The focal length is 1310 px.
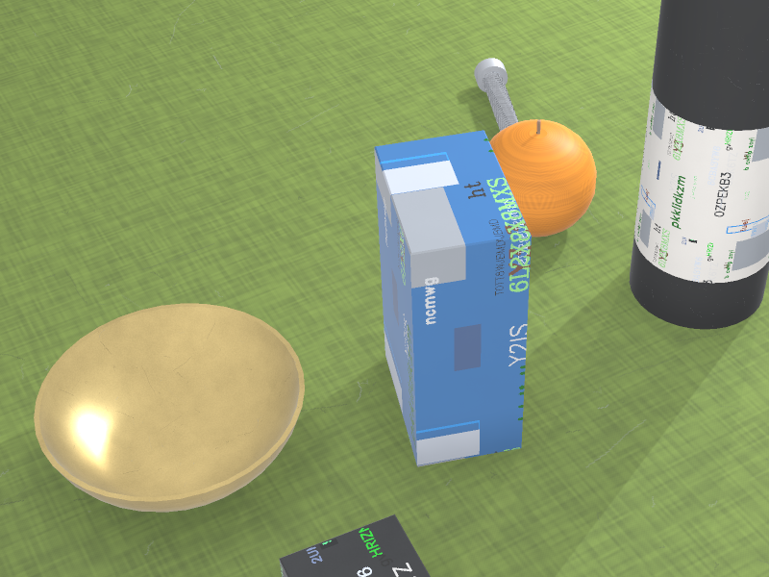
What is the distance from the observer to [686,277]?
2.676 feet

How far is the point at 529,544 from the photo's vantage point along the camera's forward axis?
72.1cm

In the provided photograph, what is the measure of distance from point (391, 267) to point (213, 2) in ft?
1.729

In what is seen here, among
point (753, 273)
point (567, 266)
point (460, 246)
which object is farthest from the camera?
point (567, 266)

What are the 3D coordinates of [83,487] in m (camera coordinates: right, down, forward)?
(-0.162, 0.106, 0.703)

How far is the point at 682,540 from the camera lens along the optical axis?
0.719 m

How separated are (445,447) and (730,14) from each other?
11.26 inches

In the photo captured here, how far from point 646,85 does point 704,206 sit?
29.7cm

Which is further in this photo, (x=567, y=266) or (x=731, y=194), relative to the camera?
(x=567, y=266)

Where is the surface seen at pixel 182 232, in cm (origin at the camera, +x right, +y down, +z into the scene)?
(-14.4, -4.0, 93.4)

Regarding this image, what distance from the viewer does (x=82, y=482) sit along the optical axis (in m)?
0.706

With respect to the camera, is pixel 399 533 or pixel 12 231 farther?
pixel 12 231

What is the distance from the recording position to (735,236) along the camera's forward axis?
789 mm

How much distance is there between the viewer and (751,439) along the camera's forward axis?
2.529 feet

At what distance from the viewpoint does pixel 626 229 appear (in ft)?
3.010

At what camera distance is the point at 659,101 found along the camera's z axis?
29.93 inches

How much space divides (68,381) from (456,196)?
264 mm
